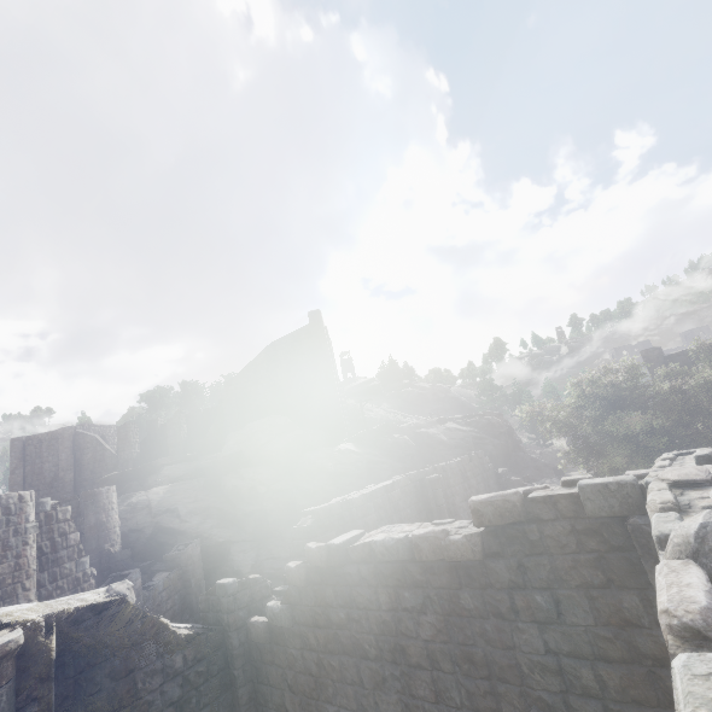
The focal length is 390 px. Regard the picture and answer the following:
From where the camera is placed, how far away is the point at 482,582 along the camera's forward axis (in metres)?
5.79

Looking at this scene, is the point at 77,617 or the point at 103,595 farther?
the point at 103,595

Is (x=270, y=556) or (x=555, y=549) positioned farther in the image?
(x=270, y=556)

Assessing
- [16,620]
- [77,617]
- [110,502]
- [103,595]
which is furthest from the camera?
[110,502]

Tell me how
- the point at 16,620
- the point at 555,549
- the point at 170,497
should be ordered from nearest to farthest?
1. the point at 555,549
2. the point at 16,620
3. the point at 170,497

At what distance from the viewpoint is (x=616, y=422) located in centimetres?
2139

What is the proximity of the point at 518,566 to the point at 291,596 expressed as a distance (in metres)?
4.94

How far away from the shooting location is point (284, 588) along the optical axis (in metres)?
10.8

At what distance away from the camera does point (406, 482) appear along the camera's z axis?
53.4ft

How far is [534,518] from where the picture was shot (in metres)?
5.39

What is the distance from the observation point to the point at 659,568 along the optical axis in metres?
2.26

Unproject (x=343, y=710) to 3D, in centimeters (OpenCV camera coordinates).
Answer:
(-24, 657, 711)

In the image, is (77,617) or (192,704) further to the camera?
(192,704)

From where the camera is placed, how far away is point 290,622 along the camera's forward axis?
26.1ft

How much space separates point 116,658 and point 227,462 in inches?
821

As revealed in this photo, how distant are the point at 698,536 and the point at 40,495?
149ft

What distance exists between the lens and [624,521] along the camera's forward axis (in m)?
4.76

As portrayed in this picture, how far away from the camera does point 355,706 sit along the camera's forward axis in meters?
6.95

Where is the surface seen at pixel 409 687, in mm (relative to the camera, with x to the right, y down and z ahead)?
(874, 5492, 6374)

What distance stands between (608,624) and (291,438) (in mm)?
25351

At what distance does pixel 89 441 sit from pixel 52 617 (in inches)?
1364

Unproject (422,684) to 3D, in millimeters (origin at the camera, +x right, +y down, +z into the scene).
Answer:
(1070, 5338, 6245)

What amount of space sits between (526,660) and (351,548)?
312 centimetres
